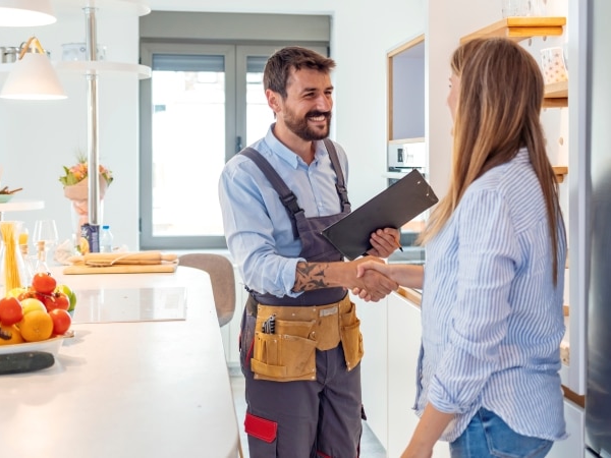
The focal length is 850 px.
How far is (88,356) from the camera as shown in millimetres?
1853

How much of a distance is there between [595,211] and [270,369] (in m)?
1.06

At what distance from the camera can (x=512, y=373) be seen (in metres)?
1.55

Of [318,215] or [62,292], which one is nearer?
[62,292]

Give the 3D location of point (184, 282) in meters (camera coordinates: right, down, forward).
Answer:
(-0.42, 0.19, 2.99)

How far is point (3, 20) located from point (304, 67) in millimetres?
1097

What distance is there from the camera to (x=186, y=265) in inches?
171

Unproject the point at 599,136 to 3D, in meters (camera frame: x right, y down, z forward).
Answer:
(0.56, -0.18, 1.63)

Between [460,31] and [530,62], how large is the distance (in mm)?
1595

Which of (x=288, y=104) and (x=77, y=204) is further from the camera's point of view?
(x=77, y=204)

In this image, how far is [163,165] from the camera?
580 centimetres

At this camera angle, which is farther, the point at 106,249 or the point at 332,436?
the point at 106,249

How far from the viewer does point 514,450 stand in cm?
155

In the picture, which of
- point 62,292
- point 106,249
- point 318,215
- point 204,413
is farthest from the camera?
point 106,249

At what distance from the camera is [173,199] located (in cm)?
584

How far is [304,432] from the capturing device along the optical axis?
240 cm

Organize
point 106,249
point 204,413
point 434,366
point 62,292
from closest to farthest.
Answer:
1. point 204,413
2. point 434,366
3. point 62,292
4. point 106,249

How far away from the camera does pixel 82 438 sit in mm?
1286

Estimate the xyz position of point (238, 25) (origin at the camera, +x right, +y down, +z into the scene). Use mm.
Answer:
(-443, -1349, 5678)

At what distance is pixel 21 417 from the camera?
1393mm

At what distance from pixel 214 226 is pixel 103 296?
3270 mm

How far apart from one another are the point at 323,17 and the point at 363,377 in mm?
2598

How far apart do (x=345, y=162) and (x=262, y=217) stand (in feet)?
1.61
